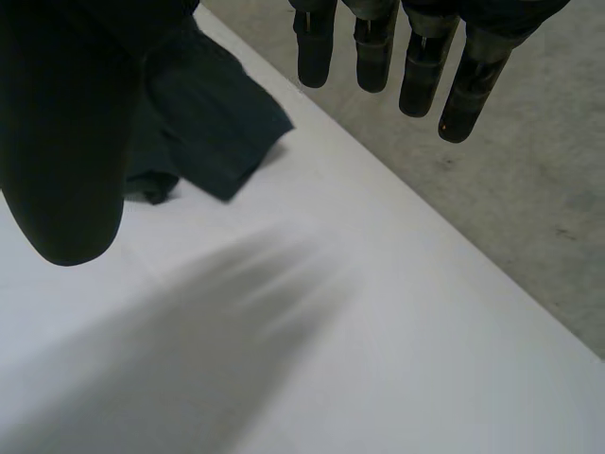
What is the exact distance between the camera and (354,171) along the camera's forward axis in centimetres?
59.1

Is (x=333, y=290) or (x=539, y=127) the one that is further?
(x=539, y=127)

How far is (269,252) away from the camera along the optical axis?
370 millimetres

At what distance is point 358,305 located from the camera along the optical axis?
381 millimetres

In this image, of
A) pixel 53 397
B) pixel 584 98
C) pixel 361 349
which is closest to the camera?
pixel 53 397

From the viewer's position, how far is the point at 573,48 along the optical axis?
51.6cm

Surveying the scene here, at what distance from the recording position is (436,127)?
0.632 metres

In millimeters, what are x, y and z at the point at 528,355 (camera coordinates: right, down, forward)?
(303, 173, 487)

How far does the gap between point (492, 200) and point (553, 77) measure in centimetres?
19.8

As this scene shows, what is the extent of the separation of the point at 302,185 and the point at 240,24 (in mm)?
488

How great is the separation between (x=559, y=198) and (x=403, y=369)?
0.410 meters

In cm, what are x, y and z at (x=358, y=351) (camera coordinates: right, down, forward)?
(5.4, 11.5, 33.7)

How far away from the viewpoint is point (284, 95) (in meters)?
0.669

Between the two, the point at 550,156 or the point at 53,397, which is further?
the point at 550,156

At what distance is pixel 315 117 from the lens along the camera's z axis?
2.142 feet

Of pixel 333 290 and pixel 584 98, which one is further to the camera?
pixel 584 98

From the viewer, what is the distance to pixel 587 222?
1.817ft

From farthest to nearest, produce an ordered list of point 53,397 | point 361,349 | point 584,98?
point 584,98 → point 361,349 → point 53,397

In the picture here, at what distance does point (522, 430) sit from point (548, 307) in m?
0.299

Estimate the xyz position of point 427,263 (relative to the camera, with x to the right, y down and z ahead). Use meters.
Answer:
(0.178, 0.055, 0.516)

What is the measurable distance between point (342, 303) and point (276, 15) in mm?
614

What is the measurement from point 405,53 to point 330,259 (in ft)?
1.370

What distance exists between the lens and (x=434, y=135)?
0.635 metres
